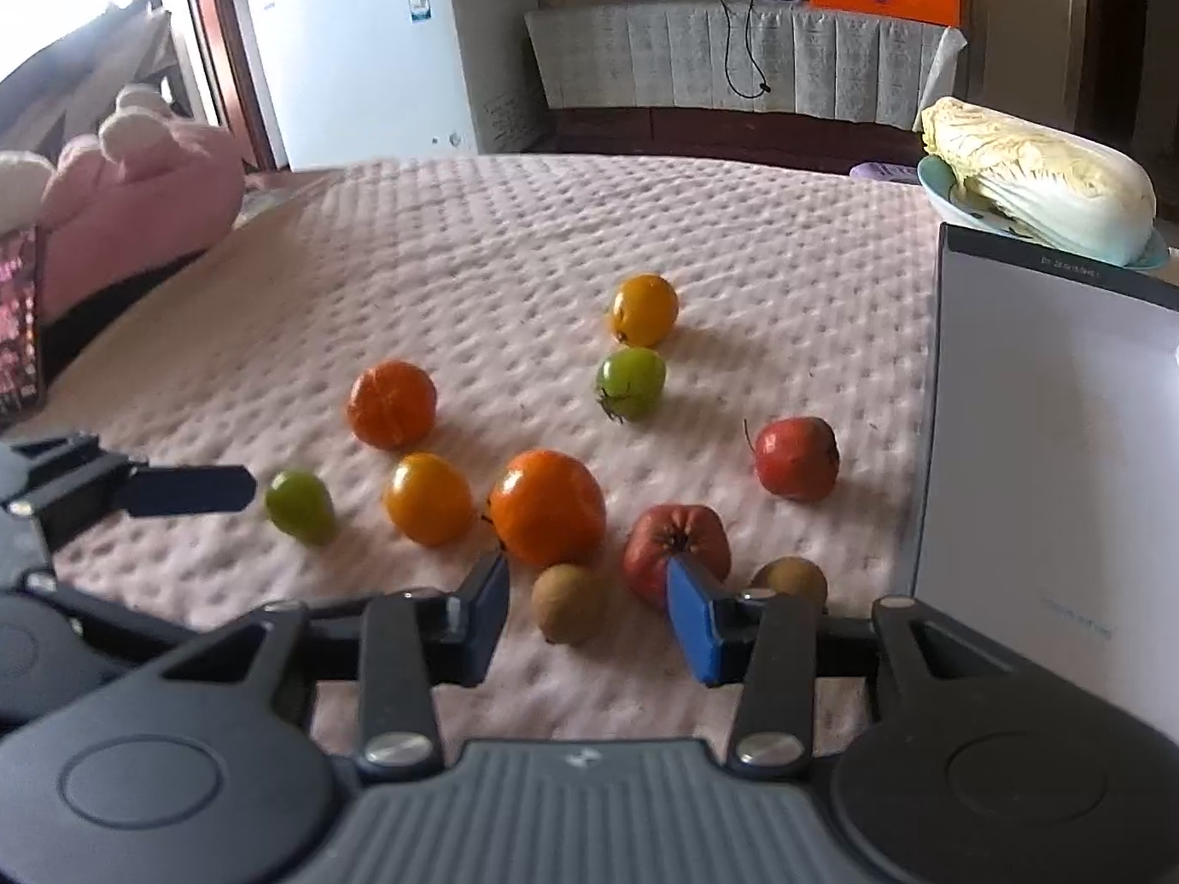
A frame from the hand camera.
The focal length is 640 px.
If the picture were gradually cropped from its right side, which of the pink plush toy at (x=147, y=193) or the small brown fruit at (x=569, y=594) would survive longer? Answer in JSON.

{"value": "the pink plush toy"}

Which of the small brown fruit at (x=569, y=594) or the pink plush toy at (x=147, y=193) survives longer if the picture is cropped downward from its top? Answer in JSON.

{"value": "the small brown fruit"}

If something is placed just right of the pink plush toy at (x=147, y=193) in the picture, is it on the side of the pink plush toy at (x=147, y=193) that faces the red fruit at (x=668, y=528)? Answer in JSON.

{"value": "yes"}

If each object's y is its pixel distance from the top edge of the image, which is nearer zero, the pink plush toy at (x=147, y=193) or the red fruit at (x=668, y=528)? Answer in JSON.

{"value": "the pink plush toy"}

